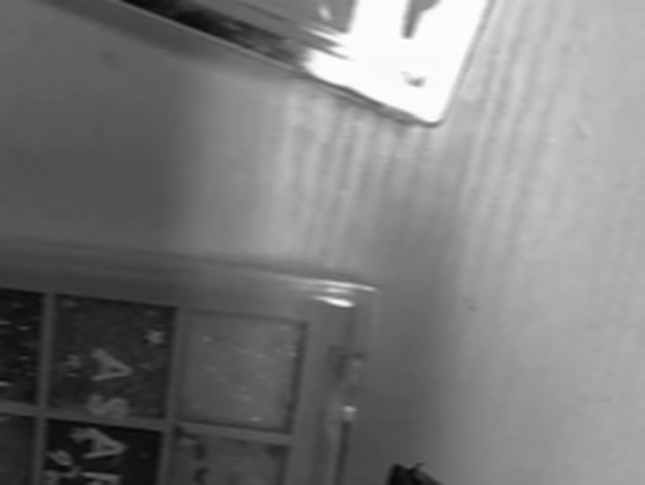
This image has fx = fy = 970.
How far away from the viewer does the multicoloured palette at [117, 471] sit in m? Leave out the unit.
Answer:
0.14
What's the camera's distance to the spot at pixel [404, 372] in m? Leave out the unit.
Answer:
0.15
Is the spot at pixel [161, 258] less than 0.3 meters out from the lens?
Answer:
yep
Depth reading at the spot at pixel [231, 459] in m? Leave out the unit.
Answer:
0.15
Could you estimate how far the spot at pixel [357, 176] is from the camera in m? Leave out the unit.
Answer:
0.14
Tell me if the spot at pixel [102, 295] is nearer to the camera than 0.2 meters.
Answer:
yep
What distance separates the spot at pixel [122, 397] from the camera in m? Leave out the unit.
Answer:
0.14
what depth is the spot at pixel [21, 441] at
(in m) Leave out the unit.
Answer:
0.14
